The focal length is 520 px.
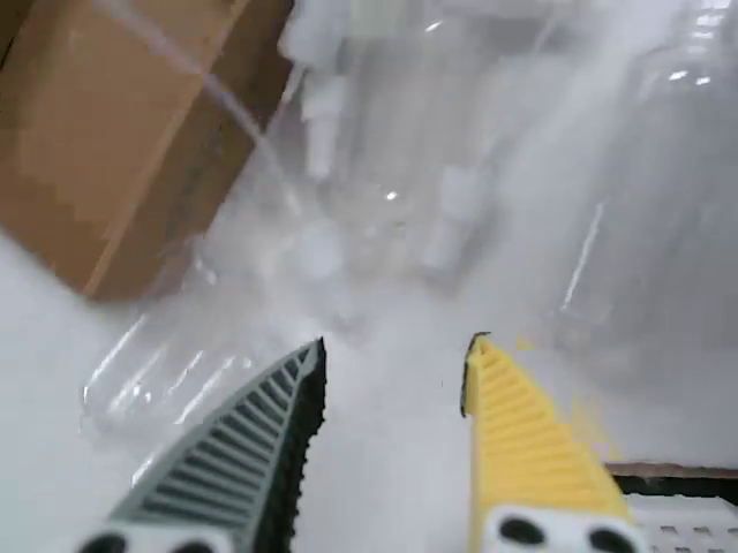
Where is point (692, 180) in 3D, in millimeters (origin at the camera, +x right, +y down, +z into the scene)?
(131, -40, 212)

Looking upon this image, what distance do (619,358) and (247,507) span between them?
192mm

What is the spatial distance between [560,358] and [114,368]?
0.760 ft

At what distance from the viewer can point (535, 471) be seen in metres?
0.086

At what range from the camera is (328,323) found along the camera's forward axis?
9.69 inches

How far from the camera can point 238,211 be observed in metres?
0.261

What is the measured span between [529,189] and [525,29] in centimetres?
6.9

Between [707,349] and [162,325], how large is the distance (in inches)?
10.10

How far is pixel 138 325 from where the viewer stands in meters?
0.280

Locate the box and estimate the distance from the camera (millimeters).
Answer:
(127,138), 283 millimeters

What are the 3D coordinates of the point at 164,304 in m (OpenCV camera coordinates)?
(-0.109, 0.013, 0.275)

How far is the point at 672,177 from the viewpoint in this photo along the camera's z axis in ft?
0.705

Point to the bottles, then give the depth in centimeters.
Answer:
(392, 174), 24.8 centimeters

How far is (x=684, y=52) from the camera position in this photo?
0.677 ft

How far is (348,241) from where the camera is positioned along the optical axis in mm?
254

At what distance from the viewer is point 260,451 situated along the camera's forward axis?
0.305 feet

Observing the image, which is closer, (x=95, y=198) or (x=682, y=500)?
(x=682, y=500)
